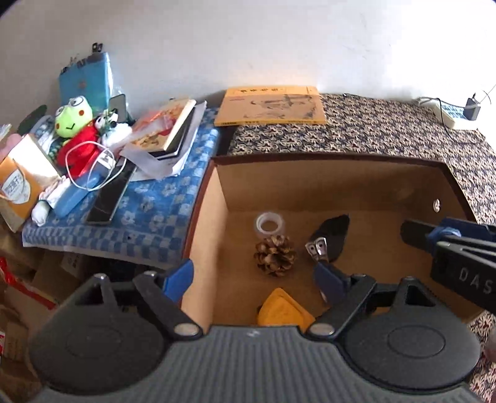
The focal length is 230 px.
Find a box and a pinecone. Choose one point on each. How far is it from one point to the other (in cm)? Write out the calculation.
Box: at (381, 191), depth: about 28.4 cm
Pinecone: at (274, 256), depth: about 26.1 cm
Gap across the image: about 17.0 cm
Depth gap = 28.4 - 26.1 = 2.3 cm
Straight-line distance = sqrt(gap across the image^2 + depth gap^2) = sqrt(17.0^2 + 2.3^2) = 17.2 cm
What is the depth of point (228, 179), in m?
0.285
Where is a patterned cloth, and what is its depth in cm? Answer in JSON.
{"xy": [360, 125], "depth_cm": 46.1}
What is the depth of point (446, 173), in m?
0.229
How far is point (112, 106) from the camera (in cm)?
49.3
